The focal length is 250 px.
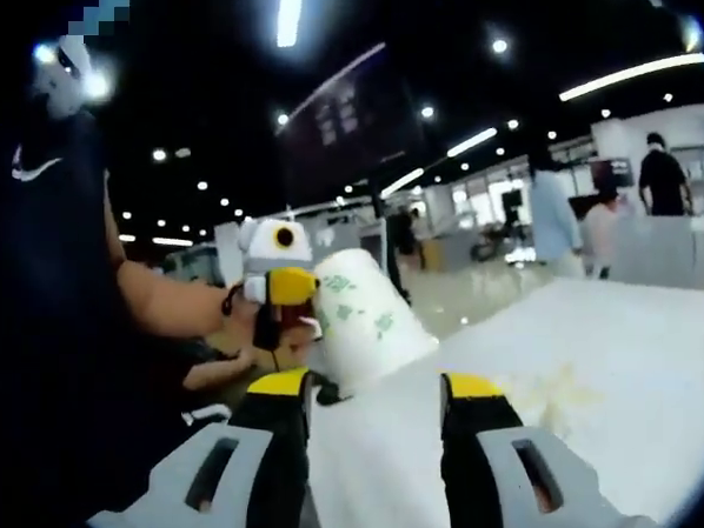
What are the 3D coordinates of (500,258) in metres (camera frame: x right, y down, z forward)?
(3.238, -0.130, 4.751)

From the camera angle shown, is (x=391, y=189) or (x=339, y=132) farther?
(x=391, y=189)

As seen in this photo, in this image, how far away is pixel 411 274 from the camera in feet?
17.983

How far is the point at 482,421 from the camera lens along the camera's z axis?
61 mm

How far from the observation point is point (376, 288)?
0.150 metres

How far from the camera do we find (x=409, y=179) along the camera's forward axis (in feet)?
18.285

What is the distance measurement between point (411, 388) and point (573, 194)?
5476mm

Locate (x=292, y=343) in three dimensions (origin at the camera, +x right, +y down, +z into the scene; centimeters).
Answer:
(-7.0, 9.2, 27.3)

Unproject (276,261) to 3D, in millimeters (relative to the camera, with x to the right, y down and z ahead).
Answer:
(-85, -3, 269)

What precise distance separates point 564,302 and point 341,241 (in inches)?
216.12

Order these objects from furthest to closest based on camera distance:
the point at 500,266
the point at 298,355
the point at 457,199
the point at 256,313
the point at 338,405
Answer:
the point at 457,199
the point at 500,266
the point at 338,405
the point at 298,355
the point at 256,313

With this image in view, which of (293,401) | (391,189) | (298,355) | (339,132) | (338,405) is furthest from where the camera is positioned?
(391,189)

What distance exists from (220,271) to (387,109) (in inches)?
242.41

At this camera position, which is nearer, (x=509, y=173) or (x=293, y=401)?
(x=293, y=401)

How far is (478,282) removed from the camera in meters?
3.865

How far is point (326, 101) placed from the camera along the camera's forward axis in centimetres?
63.1

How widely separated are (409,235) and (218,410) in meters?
5.460

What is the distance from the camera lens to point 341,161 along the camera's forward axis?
659 millimetres

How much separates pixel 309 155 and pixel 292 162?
0.099 m

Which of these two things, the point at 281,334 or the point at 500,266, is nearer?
the point at 281,334

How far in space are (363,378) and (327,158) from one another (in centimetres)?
69.2

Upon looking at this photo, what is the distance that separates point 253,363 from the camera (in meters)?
0.978

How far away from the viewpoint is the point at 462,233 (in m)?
5.006
